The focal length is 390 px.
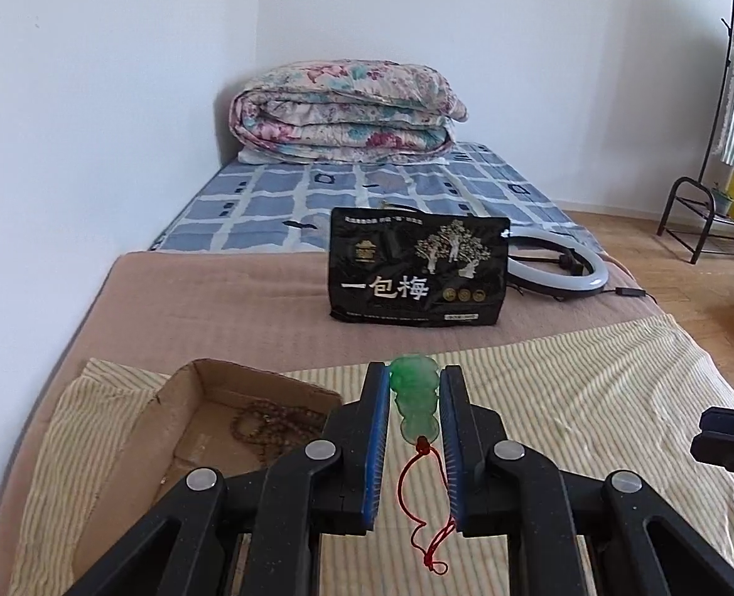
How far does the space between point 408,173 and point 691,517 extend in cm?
110.8

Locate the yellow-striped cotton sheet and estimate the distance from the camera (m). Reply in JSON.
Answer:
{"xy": [567, 403], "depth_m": 0.402}

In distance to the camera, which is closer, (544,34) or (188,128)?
(188,128)

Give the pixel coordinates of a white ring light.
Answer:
(561, 265)

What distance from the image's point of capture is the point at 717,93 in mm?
1348

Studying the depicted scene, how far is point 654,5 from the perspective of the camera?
113.0 centimetres

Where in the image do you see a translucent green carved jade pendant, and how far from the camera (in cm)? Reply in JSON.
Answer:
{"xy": [415, 398], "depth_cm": 11.8}

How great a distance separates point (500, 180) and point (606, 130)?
1022mm

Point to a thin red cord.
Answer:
(421, 510)

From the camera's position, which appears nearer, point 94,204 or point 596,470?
point 596,470

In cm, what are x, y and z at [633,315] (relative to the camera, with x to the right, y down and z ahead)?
(45.1, 3.6, 54.8)

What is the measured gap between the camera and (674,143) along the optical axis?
1.585 meters

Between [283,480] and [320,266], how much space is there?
56.8cm

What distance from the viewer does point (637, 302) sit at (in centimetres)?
58.3

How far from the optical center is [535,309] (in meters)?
0.562

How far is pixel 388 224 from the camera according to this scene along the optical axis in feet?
1.592

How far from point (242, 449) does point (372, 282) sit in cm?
26.6

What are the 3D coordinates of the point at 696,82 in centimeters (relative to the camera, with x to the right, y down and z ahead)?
(185.8, -123.6, 134.3)

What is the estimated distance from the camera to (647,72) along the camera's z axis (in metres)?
1.363

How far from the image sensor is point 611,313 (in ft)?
1.816

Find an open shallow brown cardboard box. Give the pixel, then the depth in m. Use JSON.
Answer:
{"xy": [203, 416], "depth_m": 0.368}

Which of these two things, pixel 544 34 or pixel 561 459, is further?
pixel 544 34
